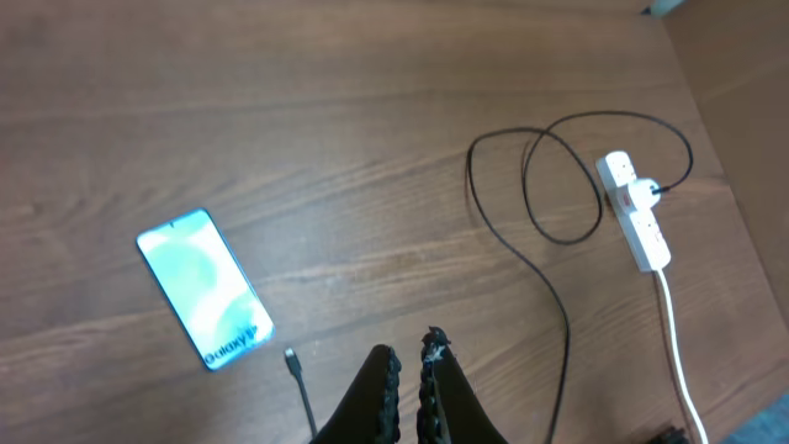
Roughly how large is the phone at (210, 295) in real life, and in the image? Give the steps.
Actual size ≈ 15.6 cm
Endpoints: (169, 223), (244, 353)
Size in pixels = √((244 − 169)² + (353 − 223)²) = 150 px
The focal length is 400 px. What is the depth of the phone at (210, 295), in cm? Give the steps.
Distance from the camera = focal length × actual size ÷ size in pixels = 400 × 15.6 ÷ 150 = 41.6 cm
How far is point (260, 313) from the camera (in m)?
0.428
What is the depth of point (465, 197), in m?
0.572
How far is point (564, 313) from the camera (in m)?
0.589
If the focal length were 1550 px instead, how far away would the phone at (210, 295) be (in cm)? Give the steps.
Distance from the camera = focal length × actual size ÷ size in pixels = 1550 × 15.6 ÷ 150 = 161.2 cm
